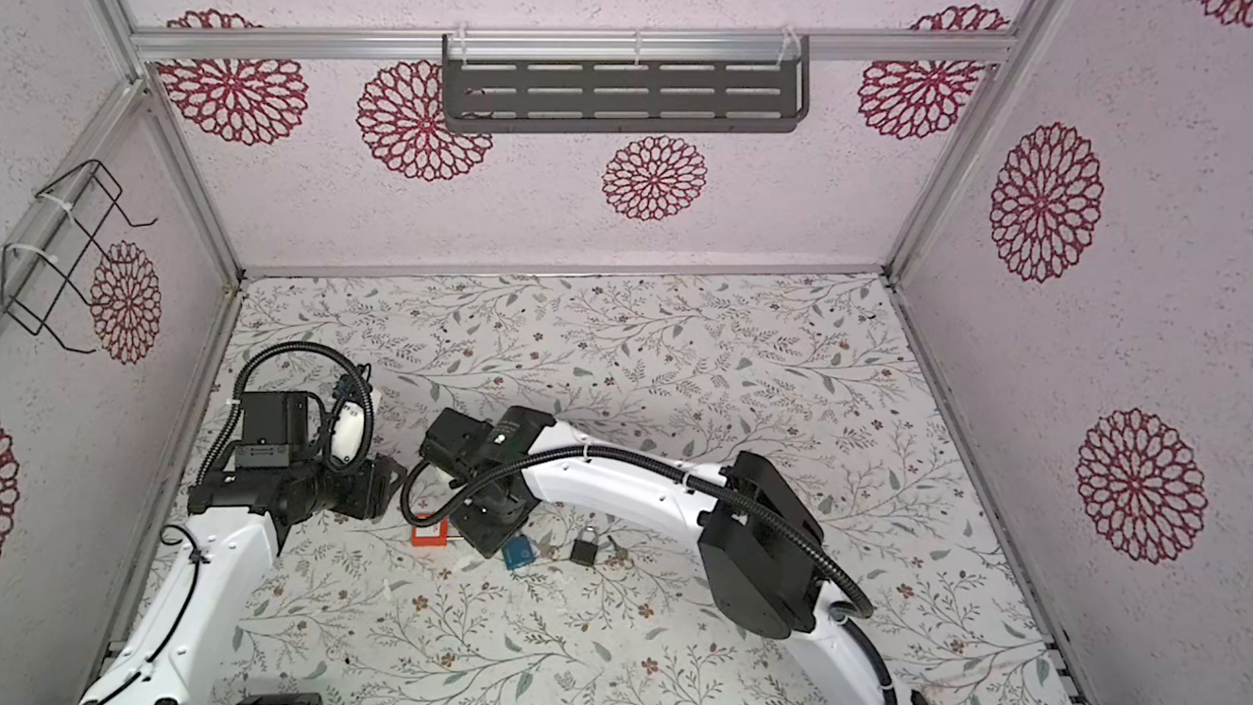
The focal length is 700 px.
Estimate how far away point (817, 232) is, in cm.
123.8
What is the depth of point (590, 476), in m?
0.604
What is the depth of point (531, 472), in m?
0.630
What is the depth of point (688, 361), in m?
1.119
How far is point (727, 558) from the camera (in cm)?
51.2
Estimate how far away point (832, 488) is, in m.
0.983
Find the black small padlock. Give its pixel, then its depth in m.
(586, 554), 0.915 m
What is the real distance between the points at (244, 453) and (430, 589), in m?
0.348
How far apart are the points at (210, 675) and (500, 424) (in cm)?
31.2
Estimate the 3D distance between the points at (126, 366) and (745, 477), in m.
0.845
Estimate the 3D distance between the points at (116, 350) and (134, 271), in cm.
11.7
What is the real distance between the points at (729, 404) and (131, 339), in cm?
87.0
